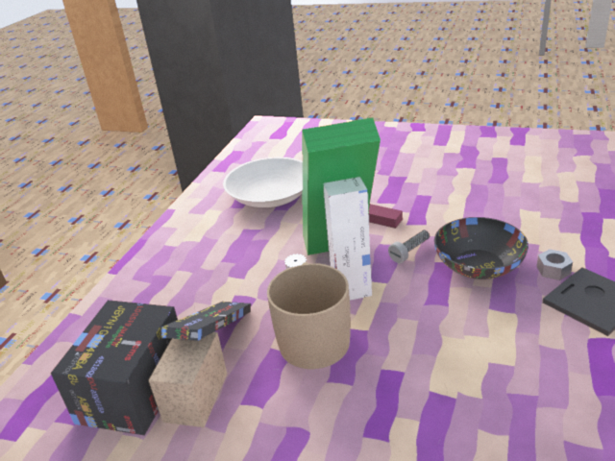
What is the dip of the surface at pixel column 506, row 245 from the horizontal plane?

47 degrees

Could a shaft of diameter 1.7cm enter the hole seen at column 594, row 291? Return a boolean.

True

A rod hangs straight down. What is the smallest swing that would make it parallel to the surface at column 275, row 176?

56 degrees

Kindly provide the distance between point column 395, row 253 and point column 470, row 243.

11.2cm

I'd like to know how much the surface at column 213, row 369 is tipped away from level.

90 degrees

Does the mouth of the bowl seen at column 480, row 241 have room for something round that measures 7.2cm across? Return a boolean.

True

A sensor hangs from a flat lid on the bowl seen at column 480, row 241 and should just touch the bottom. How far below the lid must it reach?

3.8cm

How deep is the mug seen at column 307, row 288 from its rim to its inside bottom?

8.1cm

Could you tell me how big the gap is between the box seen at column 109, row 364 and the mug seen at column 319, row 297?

10.9cm

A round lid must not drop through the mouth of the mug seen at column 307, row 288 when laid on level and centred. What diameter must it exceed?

9.0cm

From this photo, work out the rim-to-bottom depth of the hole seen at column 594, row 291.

0.3cm

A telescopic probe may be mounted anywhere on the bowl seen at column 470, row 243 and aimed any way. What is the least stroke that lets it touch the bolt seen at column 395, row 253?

2.7cm

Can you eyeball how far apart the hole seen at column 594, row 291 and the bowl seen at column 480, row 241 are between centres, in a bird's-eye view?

15.0cm

